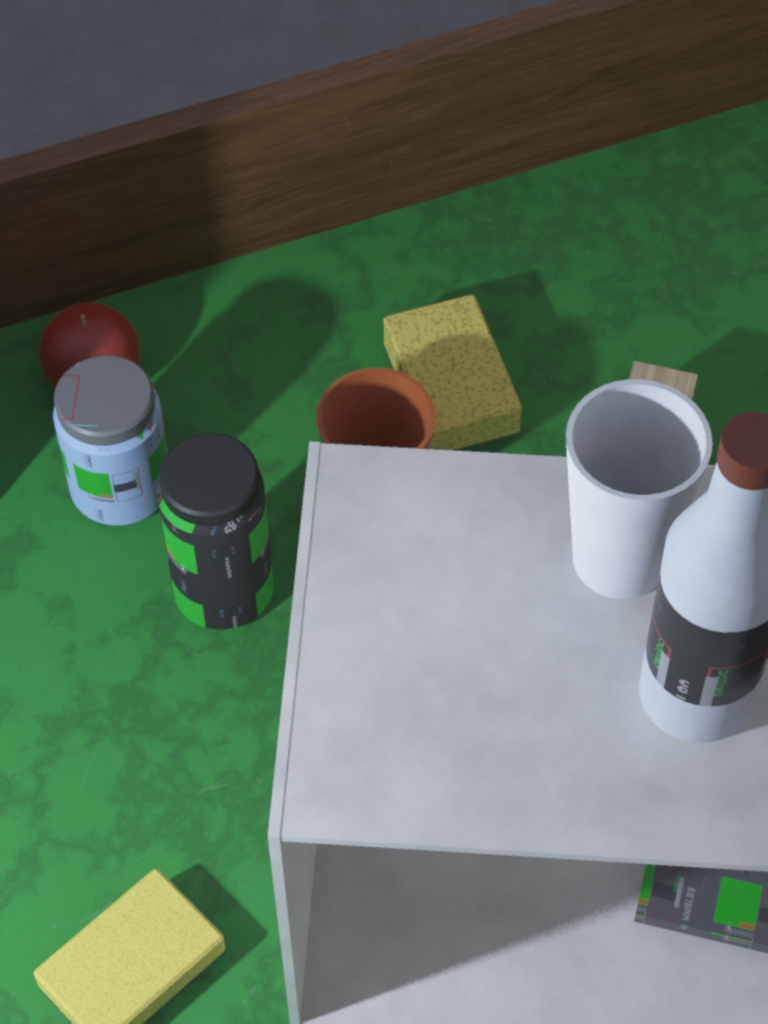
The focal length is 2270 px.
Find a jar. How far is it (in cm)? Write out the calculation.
Pixel: (110, 438)
Edge pixels: (60, 448), (163, 431)
Span in the image = sqrt((163 - 60)**2 + (448 - 431)**2) = 104 px
Real span ~ 6.8 cm
Depth = focal length * real span / span in the image = 2270 * 6.8 / 104 = 148.4 cm
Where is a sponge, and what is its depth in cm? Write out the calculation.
Pixel: (132, 957)
Edge pixels: (66, 1017), (195, 907)
Span in the image = sqrt((195 - 66)**2 + (1017 - 907)**2) = 170 px
Real span ~ 10.0 cm
Depth = focal length * real span / span in the image = 2270 * 10.0 / 170 = 133.5 cm
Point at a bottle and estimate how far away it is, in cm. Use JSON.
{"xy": [713, 597], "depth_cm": 104.0}
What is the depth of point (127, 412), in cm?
147.1
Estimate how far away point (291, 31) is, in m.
2.814
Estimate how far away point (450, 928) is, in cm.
139.3
